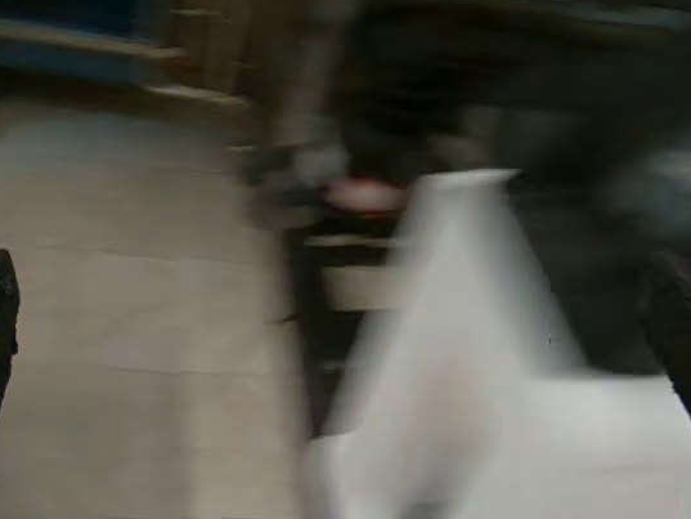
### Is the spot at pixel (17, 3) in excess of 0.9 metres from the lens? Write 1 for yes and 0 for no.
1

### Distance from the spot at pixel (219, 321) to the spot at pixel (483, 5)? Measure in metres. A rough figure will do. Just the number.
1.3

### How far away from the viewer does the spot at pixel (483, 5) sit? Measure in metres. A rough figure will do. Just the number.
0.6

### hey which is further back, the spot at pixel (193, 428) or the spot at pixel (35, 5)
spot at pixel (35, 5)

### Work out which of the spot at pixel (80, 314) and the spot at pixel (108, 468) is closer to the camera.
spot at pixel (108, 468)

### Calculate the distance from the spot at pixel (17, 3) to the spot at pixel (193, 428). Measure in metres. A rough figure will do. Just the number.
1.1

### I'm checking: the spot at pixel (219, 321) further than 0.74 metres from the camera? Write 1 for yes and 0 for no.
1

